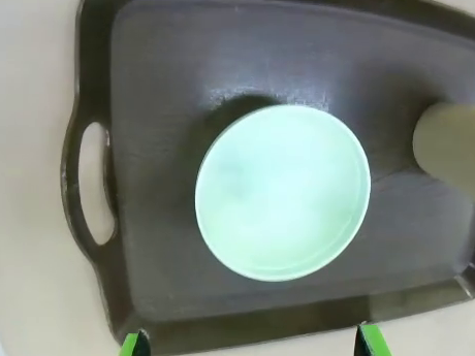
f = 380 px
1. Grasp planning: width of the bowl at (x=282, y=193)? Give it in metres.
0.114 m
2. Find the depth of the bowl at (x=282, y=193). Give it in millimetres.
249 mm
